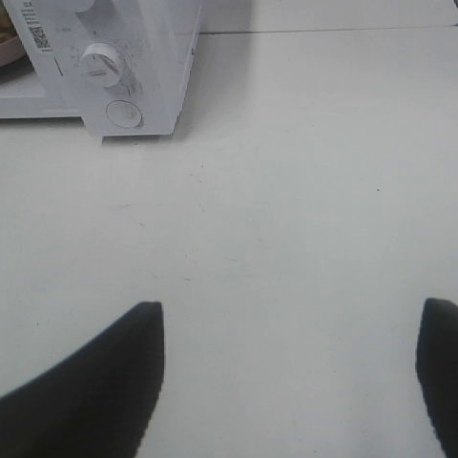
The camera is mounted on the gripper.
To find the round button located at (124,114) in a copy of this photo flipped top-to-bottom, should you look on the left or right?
Left
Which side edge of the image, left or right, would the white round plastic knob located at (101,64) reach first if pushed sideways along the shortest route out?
Left
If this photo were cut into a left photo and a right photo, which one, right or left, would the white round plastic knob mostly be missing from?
Right
